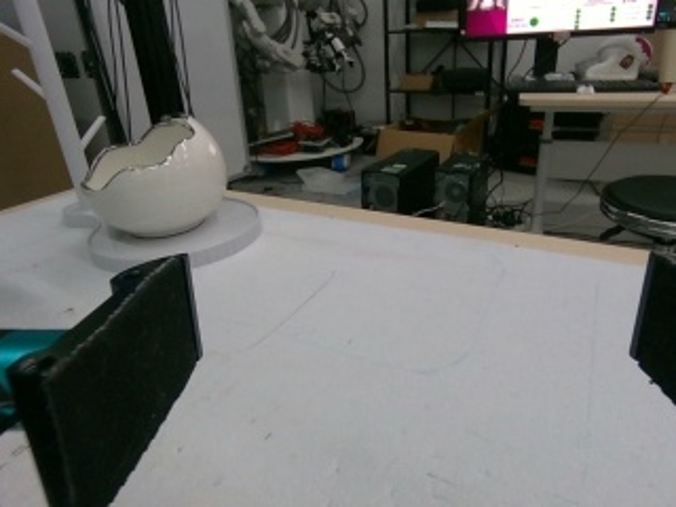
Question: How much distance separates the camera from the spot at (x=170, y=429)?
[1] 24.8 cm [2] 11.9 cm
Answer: 1

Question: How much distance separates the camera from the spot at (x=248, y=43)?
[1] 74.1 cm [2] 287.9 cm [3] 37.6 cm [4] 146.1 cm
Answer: 2

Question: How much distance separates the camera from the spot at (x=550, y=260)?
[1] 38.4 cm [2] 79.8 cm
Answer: 1

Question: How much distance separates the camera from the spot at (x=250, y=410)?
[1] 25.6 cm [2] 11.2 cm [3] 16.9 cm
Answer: 1

